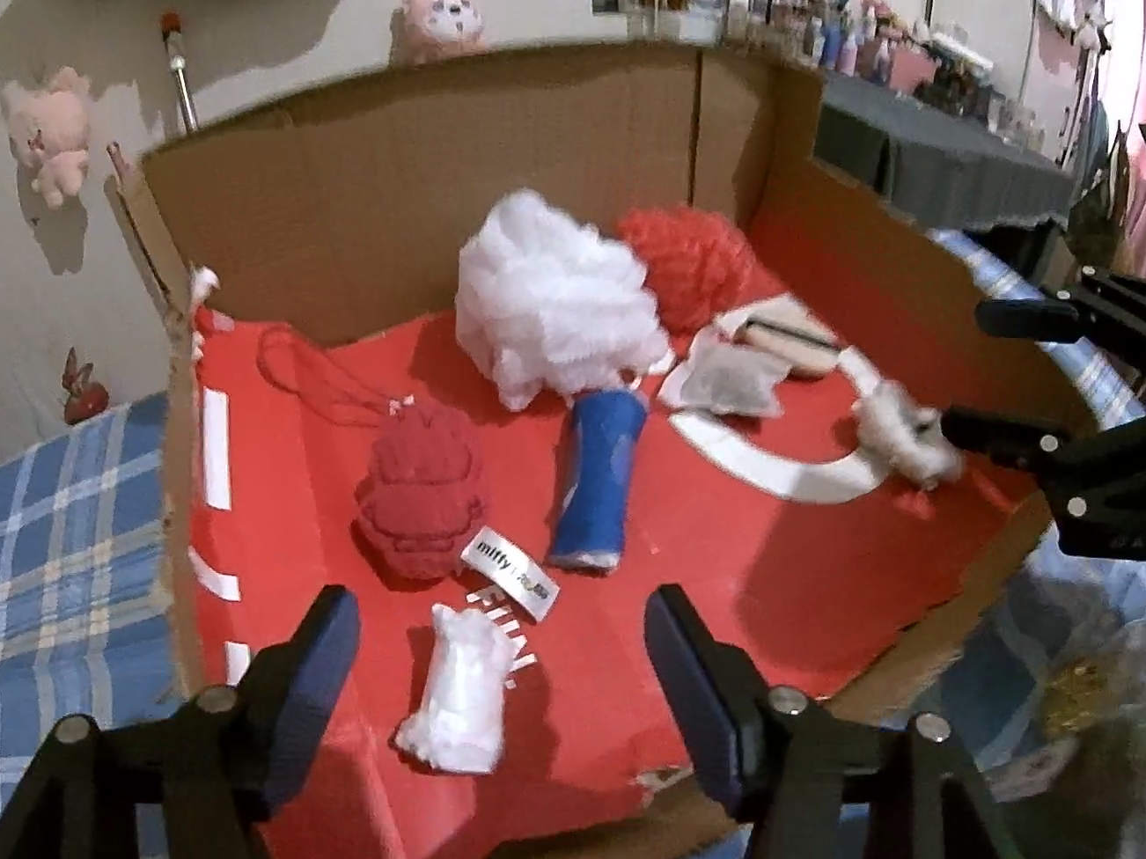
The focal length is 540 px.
Q: Starting at the red plush in the picture, which direction, right or left, leads horizontally to the blue roll?
A: right
Q: From the viewpoint of someone facing the lens, which side is the red pouf on when compared to the red plush, left or right?
A: left
